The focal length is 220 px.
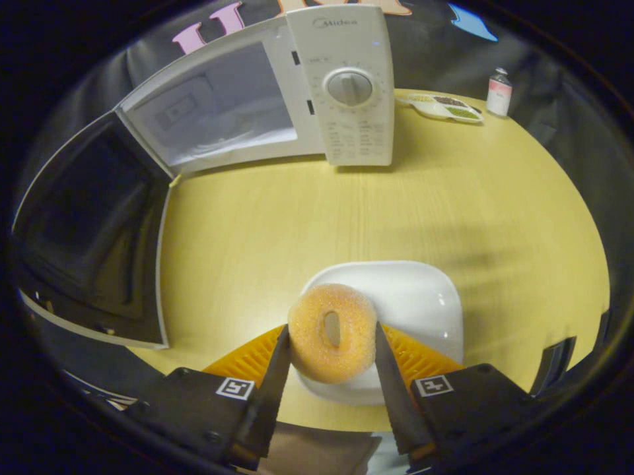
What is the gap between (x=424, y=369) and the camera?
0.072 meters

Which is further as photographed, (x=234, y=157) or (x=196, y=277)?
(x=234, y=157)

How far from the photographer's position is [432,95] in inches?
13.33

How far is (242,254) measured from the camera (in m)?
0.223

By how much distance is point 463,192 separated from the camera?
0.203 metres

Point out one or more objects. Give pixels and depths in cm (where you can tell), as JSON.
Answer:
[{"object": "small bottle", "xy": [498, 92]}, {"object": "white plate", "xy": [415, 310], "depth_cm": 15.1}, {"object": "white microwave", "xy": [277, 99]}, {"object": "sugared doughnut", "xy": [332, 331], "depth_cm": 13.1}]

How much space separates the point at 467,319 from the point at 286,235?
203mm

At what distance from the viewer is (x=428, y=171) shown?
23.1 cm

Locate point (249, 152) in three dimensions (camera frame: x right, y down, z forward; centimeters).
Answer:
(-9.8, -13.9, 27.0)

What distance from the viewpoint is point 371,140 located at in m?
0.198

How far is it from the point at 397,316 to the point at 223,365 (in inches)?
5.31

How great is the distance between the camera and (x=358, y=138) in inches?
7.86

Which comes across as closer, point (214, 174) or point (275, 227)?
point (275, 227)

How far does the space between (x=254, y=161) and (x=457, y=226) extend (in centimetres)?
30.3

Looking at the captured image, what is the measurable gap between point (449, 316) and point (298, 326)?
0.123 m

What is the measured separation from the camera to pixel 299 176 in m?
0.269

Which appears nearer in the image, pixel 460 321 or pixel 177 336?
pixel 460 321

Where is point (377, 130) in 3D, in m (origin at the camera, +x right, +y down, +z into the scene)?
(0.060, -0.126, 0.186)
